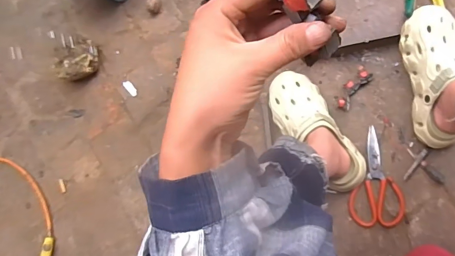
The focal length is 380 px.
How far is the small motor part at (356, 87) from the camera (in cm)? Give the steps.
Edge pixels: (367, 70), (337, 108)
Physical size ≈ 9.9 cm
Size in the image = √((367 - 337)² + (108 - 70)²) = 48 px
Distance = focal length · physical size / size in the image = 380 · 9.9 / 48 = 78.4 cm
